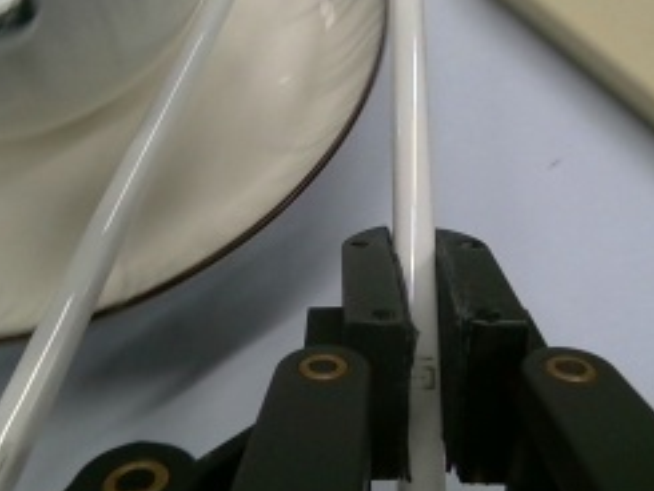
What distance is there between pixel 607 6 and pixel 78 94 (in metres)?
0.155

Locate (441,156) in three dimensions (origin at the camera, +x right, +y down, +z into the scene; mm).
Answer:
(32, -25, 161)

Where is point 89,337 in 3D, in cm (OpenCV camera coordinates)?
(-5.7, 2.2, 14.1)

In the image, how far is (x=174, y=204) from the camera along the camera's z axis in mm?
149

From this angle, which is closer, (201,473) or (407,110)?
(201,473)

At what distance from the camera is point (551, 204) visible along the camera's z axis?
0.506 ft

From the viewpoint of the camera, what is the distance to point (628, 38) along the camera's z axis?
172 mm

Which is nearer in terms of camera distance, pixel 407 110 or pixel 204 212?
pixel 407 110

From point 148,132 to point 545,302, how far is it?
110mm

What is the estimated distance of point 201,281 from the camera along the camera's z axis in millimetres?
146

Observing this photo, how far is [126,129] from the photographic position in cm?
15.9

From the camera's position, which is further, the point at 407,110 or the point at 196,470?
the point at 407,110

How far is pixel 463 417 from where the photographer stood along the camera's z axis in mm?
78

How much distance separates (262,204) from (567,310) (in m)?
0.079

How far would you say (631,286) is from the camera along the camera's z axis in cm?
14.4

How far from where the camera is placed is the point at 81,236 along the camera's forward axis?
0.475ft

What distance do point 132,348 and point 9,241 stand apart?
0.132 feet

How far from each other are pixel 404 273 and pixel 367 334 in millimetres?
25

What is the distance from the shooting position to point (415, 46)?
0.430 ft

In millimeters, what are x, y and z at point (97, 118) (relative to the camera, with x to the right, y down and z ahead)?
(-62, -34, 160)

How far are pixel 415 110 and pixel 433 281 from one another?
0.042 metres

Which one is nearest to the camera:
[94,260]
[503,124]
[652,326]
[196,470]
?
[196,470]

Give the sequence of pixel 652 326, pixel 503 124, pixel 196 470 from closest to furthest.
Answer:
pixel 196 470 → pixel 652 326 → pixel 503 124
